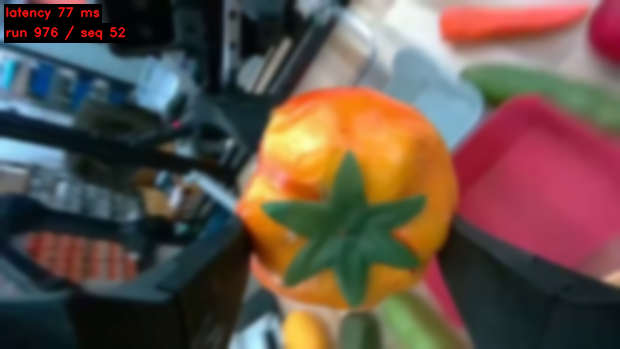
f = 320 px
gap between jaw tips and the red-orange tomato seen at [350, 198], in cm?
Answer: It's 2.6 centimeters.
